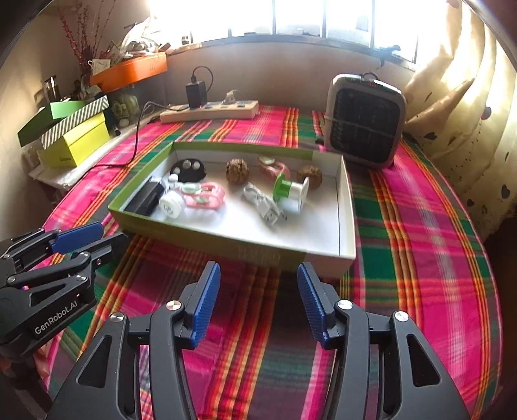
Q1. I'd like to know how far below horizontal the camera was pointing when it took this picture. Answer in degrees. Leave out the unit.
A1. 45

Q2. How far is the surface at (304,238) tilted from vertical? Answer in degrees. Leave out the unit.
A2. 88

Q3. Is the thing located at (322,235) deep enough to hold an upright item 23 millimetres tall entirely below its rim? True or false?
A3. True

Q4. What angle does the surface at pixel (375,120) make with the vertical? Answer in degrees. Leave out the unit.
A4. 6

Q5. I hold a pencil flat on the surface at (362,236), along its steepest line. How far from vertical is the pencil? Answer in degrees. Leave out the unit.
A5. 90

